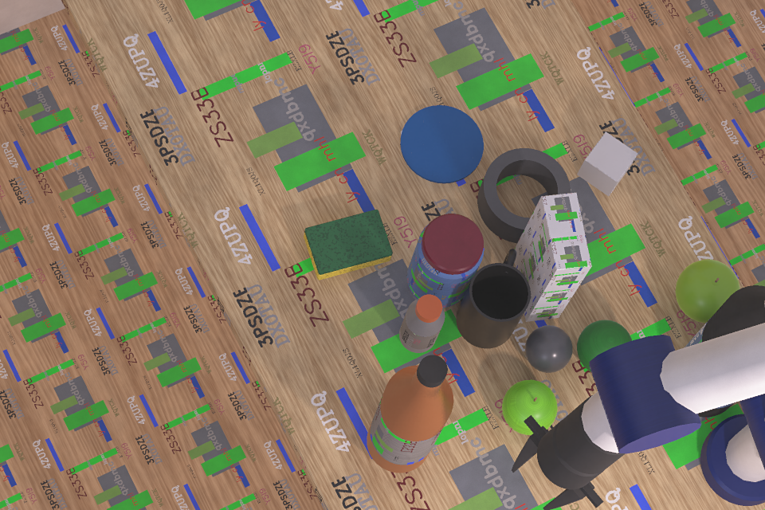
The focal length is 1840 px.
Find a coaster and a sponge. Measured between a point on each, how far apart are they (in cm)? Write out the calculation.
Coaster: at (441, 144), depth ≈ 229.0 cm
Sponge: at (347, 244), depth ≈ 220.8 cm
Gap across the image ≈ 17.0 cm
Depth gap = 229.0 − 220.8 = 8.2 cm
Straight-line distance = √(gap across the image² + depth gap²) = √(17.0² + 8.2²) = 18.9 cm
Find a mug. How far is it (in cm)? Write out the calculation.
Location: (495, 301)
Edges: (469, 285), (524, 312)
Span in the image = √((524 − 469)² + (312 − 285)²) = 61 px
True span ≈ 7.2 cm
Distance from the camera = focal length × true span / span in the image = 1840 × 7.2 / 61 = 217.2 cm
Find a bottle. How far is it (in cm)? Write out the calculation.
Location: (421, 323)
Edges: (404, 316), (440, 330)
Span in the image = √((440 − 404)² + (330 − 316)²) = 39 px
True span ≈ 4.4 cm
Distance from the camera = focal length × true span / span in the image = 1840 × 4.4 / 39 = 207.6 cm
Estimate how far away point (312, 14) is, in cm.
233.7
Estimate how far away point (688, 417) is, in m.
1.670
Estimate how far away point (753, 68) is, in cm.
341.4
